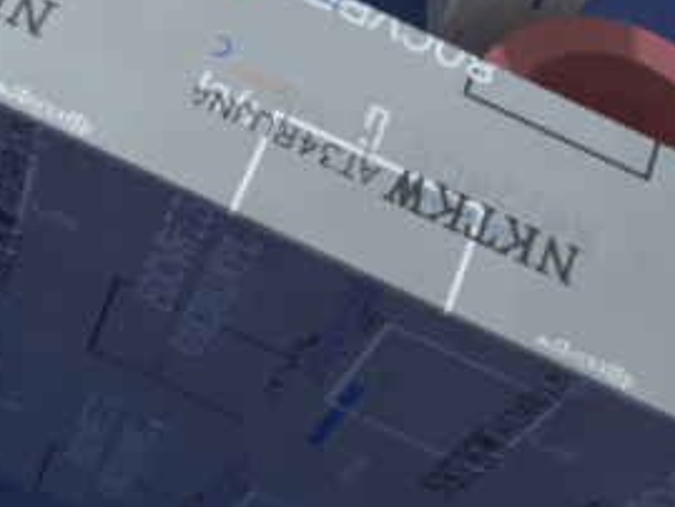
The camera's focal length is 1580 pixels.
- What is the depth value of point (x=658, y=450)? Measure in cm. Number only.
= 30
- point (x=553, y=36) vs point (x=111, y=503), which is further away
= point (x=553, y=36)
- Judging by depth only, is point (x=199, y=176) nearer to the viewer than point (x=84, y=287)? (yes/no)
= yes
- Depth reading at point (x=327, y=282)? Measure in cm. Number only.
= 29
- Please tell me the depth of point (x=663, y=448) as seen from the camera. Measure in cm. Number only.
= 30
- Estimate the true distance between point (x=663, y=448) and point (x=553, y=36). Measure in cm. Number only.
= 24
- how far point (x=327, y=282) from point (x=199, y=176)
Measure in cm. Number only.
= 3
